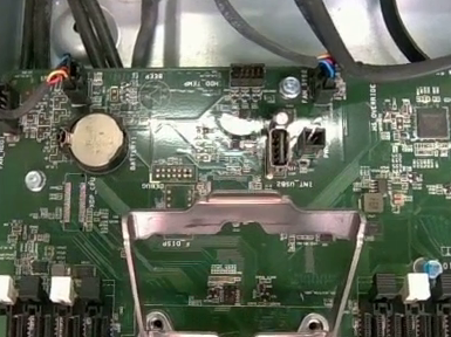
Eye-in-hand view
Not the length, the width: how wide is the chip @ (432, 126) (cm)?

1.1 centimeters.

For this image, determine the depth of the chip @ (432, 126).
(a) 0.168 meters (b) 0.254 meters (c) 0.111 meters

a

